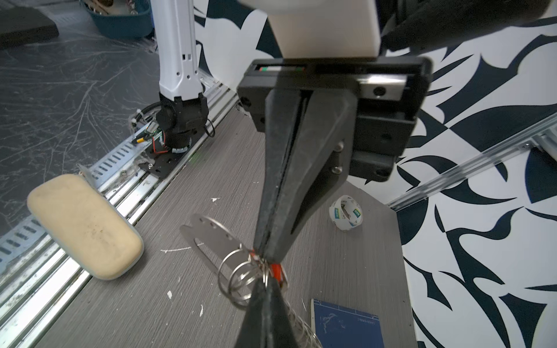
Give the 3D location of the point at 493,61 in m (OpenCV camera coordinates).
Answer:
(0.522, -0.247, 0.448)

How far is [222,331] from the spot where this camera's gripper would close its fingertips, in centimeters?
32.4

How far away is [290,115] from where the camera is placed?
10.1cm

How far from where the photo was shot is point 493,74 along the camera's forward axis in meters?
0.46

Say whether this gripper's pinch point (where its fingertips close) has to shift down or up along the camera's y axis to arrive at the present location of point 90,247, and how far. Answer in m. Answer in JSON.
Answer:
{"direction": "down", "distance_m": 0.047}

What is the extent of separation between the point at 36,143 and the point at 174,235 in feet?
0.98

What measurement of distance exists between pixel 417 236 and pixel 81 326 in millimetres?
863

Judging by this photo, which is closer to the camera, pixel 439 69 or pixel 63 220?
pixel 63 220

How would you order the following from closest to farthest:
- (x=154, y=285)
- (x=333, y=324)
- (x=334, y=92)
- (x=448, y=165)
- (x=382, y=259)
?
(x=334, y=92)
(x=154, y=285)
(x=333, y=324)
(x=382, y=259)
(x=448, y=165)

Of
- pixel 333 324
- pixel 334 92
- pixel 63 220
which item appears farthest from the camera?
pixel 333 324

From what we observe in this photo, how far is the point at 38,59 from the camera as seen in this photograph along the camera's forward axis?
1.468ft

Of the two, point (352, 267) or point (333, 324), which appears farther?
point (352, 267)

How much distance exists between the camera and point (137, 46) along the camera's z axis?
605 mm

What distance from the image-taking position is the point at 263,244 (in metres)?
0.09

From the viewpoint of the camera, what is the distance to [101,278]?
284 mm

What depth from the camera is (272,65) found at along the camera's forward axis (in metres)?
0.12

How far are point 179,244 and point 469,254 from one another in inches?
28.43

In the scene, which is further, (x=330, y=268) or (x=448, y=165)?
(x=448, y=165)

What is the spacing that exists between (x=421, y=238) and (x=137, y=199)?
0.82m

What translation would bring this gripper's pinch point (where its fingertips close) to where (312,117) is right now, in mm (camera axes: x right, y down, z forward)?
(24, -77, 1)

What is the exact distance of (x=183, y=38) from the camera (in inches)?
12.24

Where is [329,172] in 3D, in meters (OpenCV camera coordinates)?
(0.040, -0.002, 0.123)

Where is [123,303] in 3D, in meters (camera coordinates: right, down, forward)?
(-0.221, 0.185, 0.304)

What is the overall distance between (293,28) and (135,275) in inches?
15.61

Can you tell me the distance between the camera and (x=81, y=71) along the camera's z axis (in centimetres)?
47.8

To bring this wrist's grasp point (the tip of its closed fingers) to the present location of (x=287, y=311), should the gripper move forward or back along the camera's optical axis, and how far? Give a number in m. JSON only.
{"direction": "back", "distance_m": 0.022}

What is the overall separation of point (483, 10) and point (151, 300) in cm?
46.1
